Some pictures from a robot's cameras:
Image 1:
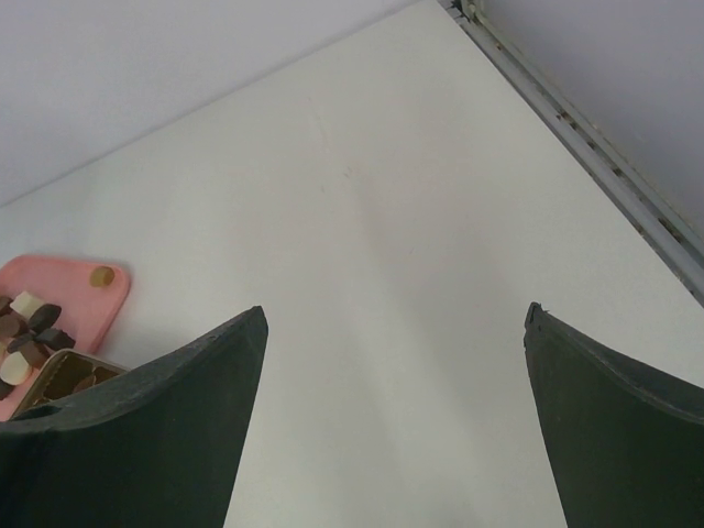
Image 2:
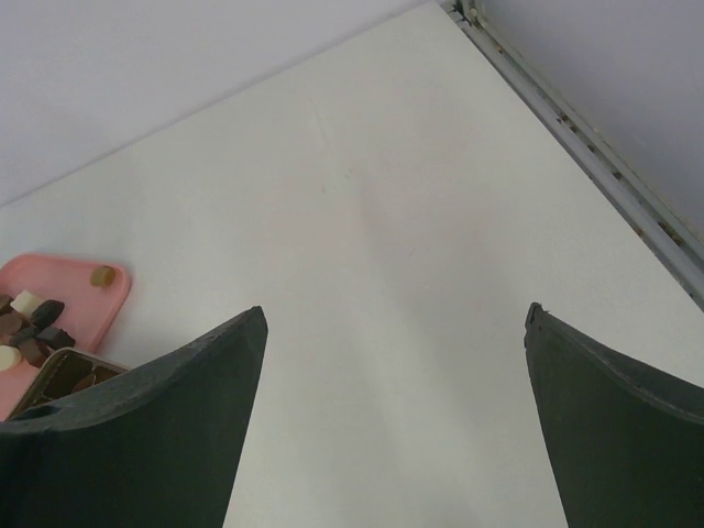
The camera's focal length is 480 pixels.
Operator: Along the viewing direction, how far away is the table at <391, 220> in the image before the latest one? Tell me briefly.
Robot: Somewhere near 48.4cm.
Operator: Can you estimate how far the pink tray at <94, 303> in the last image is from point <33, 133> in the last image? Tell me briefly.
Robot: About 28.0cm apart.
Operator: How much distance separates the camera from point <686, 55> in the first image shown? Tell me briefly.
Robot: Depth: 34.1cm.
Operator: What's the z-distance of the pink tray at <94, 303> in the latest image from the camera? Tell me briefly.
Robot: The pink tray at <94, 303> in the latest image sits about 57.0cm away.
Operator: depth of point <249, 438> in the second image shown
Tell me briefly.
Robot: Depth: 41.9cm.
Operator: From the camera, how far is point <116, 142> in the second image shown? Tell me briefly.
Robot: Somewhere near 71.8cm.
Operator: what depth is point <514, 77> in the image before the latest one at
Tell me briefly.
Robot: 55.5cm.
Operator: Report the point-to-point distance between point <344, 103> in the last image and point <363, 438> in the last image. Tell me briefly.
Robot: Looks like 41.0cm.
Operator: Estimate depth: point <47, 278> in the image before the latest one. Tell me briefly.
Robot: Roughly 61.8cm from the viewpoint.
